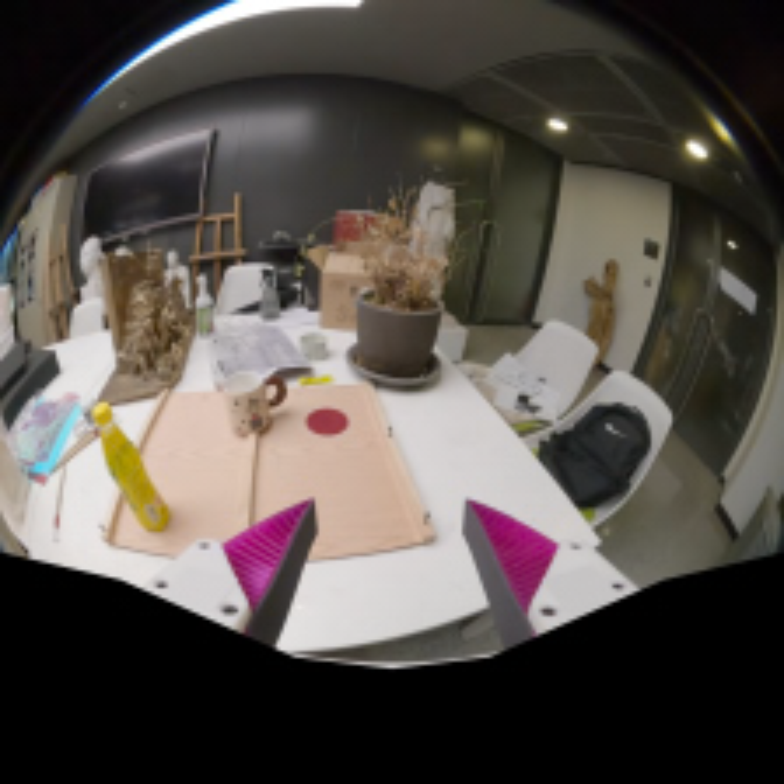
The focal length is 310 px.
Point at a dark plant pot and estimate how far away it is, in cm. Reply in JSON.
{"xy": [397, 344], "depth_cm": 75.3}
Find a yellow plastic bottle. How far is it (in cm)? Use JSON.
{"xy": [152, 509], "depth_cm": 32.3}
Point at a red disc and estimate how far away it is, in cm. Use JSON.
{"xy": [323, 421], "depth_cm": 64.9}
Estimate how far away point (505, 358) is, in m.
1.583
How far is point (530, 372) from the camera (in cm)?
154.5
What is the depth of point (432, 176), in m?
2.388
